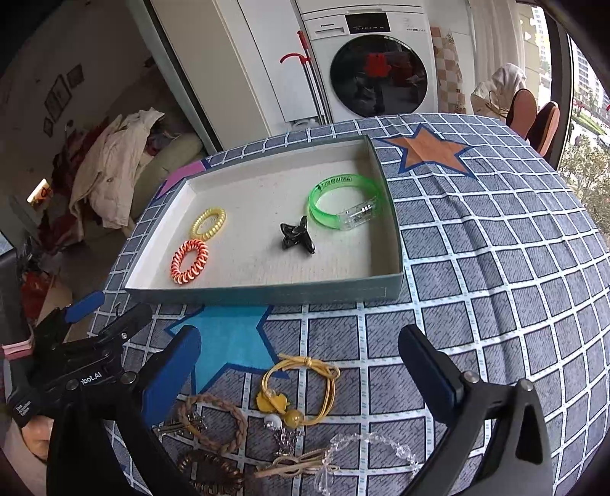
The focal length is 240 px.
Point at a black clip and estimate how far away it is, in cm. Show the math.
Pixel: (295, 235)
Edge pixels: (282, 241), (309, 234)
Size in pixels = sqrt((309 - 282)**2 + (241 - 234)**2) = 28 px
Actual size ~ 2.6 cm
Depth = focal length * actual size / size in pixels = 240 * 2.6 / 28 = 22.3 cm
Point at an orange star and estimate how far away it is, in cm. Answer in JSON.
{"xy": [424, 147], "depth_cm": 27.1}
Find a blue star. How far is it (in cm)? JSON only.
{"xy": [233, 340], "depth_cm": 18.2}
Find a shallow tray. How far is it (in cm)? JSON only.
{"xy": [263, 192], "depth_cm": 29.3}
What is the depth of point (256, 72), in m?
0.83
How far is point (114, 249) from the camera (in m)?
1.03
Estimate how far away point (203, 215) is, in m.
0.29
